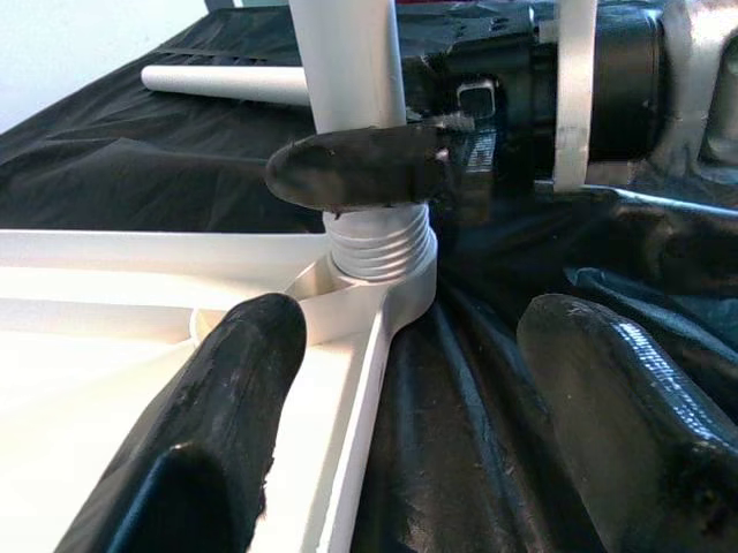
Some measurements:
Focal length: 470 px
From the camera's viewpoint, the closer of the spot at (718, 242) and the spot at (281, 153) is the spot at (281, 153).
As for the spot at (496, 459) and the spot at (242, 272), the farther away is the spot at (242, 272).
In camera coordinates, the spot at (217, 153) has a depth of 34.6 centimetres.
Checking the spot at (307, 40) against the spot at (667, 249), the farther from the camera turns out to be the spot at (667, 249).
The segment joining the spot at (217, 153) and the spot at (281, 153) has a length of 20.9 centimetres.
